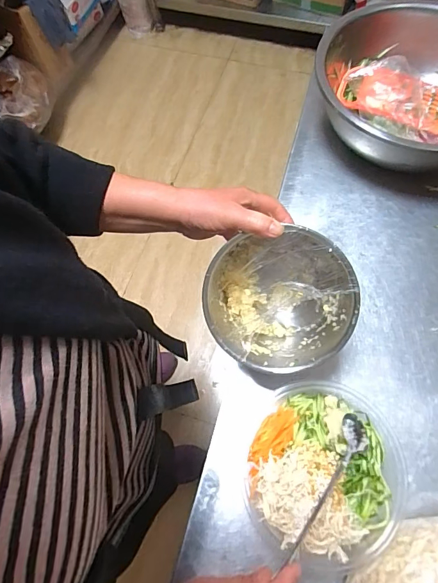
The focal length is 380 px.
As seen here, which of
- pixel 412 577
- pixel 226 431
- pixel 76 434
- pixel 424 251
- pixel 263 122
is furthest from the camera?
pixel 263 122

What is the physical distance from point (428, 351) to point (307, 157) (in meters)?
0.355

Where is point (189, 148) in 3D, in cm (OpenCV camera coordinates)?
(-13.7, -67.0, 167.9)

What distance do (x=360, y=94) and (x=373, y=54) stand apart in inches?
3.74

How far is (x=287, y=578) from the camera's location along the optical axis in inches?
12.97

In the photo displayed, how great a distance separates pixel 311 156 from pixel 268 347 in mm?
360

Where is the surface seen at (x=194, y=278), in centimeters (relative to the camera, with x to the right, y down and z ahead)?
(-8.8, -6.3, 143.1)

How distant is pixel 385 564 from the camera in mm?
398

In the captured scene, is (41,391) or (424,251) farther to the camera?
(424,251)

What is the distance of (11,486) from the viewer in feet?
0.735

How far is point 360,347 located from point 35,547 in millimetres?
409

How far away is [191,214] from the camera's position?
37.4 centimetres

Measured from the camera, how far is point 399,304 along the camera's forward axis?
1.752 ft

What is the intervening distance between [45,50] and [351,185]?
143.1cm

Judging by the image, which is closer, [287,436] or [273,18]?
[287,436]

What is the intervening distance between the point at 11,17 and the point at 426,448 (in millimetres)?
1792

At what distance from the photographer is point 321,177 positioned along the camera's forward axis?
23.75 inches

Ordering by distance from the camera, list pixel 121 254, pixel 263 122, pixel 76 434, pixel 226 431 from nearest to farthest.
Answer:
1. pixel 76 434
2. pixel 226 431
3. pixel 121 254
4. pixel 263 122

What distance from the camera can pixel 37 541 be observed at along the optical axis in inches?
9.33

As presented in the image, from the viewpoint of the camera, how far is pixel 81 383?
277 millimetres

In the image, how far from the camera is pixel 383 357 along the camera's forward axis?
514mm

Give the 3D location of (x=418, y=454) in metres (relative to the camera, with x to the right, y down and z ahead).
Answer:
(0.239, 0.189, 0.475)
